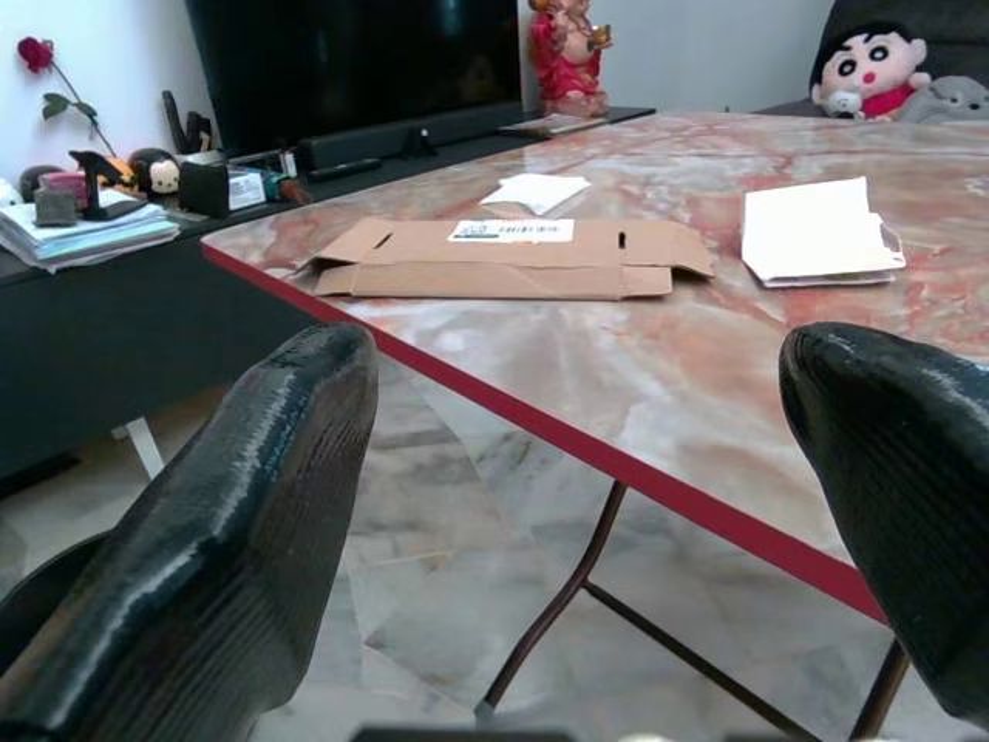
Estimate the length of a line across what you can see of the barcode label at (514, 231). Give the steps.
Physical size: about 9.9 cm
Edge pixels: (453, 231), (572, 231)
Size in the image = 572 - 453 = 119 px
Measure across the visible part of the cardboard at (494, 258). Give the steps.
Physical size: about 29.1 cm
Edge pixels: (316, 257), (713, 261)
Size in the image = sqrt((713 - 316)^2 + (261 - 257)^2) = 397 px
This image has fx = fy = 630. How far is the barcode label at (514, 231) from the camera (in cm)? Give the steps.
Depth = focal length * physical size / size in the image = 630 * 9.9 / 119 = 52.4 cm
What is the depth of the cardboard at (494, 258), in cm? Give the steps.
Depth = focal length * physical size / size in the image = 630 * 29.1 / 397 = 46.2 cm
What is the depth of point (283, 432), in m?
0.07
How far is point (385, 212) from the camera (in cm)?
64.4
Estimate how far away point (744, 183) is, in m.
0.64
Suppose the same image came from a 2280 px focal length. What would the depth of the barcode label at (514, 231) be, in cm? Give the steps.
Depth = focal length * physical size / size in the image = 2280 * 9.9 / 119 = 189.7 cm
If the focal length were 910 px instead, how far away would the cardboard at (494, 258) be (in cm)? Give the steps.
Depth = focal length * physical size / size in the image = 910 * 29.1 / 397 = 66.7 cm
